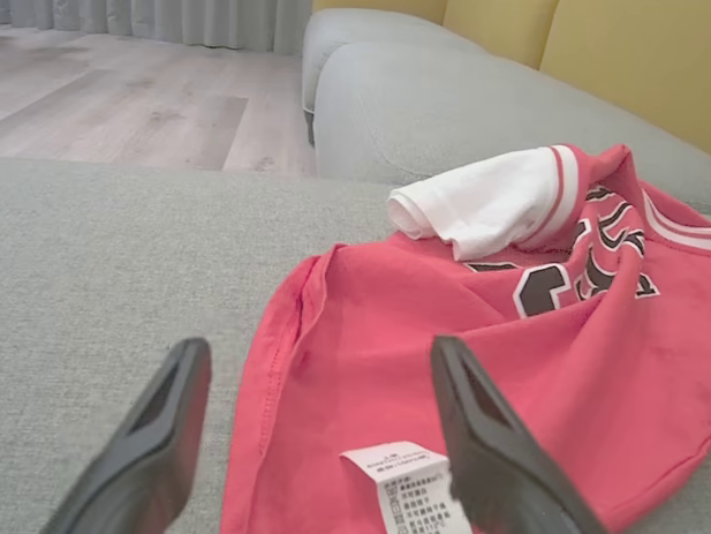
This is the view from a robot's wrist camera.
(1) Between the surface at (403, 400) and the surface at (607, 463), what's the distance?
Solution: Close to 7.8 centimeters.
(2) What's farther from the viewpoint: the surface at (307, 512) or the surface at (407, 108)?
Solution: The surface at (407, 108) sits farther back.
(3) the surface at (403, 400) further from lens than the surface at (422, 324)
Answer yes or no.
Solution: no
